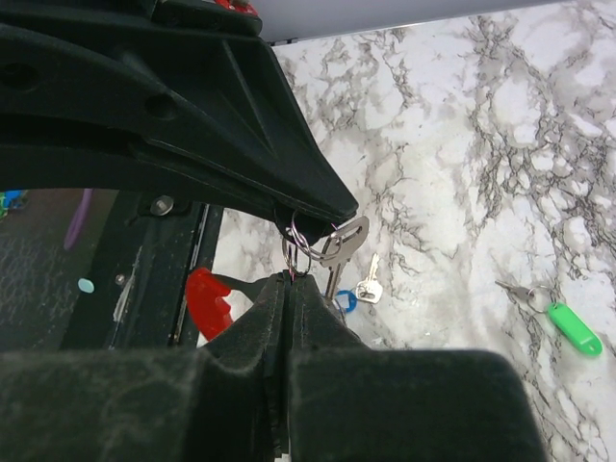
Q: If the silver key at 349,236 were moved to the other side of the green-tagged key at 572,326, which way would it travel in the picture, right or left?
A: right
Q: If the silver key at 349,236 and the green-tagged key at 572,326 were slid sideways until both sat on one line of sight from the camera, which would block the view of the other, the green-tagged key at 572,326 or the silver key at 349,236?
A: the silver key
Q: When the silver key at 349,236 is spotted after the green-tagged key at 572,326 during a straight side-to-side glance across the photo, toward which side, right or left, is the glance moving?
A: left
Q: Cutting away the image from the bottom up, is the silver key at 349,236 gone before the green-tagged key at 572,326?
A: no
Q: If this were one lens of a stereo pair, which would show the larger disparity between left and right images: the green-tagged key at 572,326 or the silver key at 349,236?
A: the silver key
